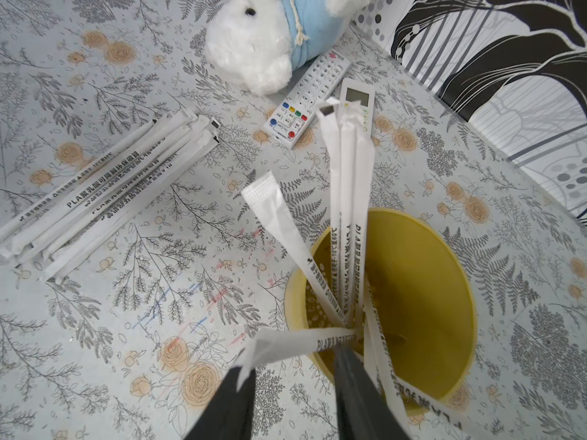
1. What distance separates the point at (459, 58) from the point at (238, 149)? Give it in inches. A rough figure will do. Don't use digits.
fifteen inches
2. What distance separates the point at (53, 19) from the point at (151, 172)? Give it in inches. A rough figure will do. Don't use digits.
eleven inches
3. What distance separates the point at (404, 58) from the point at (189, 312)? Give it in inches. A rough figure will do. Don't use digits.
twenty-one inches
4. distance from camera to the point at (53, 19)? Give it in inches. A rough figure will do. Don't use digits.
fourteen inches
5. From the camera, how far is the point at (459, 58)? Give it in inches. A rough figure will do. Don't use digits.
sixteen inches
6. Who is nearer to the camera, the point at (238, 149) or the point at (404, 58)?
the point at (238, 149)
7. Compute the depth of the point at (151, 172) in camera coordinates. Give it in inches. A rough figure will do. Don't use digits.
twelve inches
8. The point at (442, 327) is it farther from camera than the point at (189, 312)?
nope
